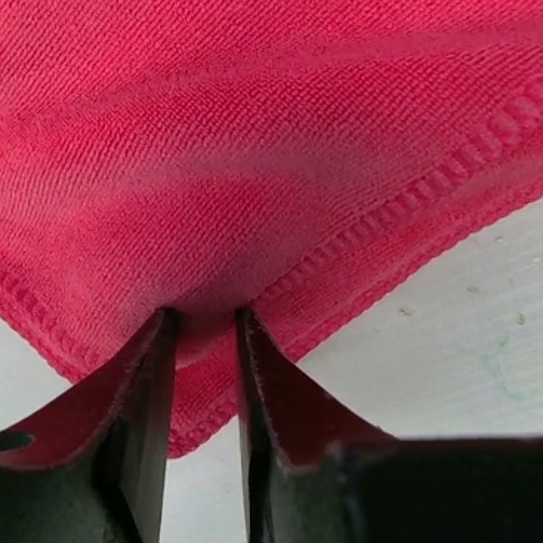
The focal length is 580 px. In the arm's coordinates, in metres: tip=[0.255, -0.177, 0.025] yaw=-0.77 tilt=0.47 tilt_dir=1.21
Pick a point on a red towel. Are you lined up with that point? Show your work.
Red towel: pixel (204, 89)
Going straight down, the gripper lands at: (207, 316)
Gap right in the picture ~ 0.001 m
Gap up in the picture ~ 0.058 m
Picture right, in the arm's axes = (cos(yaw), sin(yaw)) = (cos(-0.77), sin(-0.77)) = (0.718, -0.696)
Picture up, in the arm's axes = (-sin(yaw), cos(yaw)) = (0.696, 0.718)
Move = gap right * picture right + gap up * picture up = 0.001 * (0.718, -0.696) + 0.058 * (0.696, 0.718) = (0.041, 0.041) m
New position = tip + move = (0.255, -0.177) + (0.041, 0.041) = (0.296, -0.136) m
Length of the move = sqrt(0.041**2 + 0.041**2) = 0.058 m
Lined up (within 0.02 m)? 0.058 >= 0.02, so no
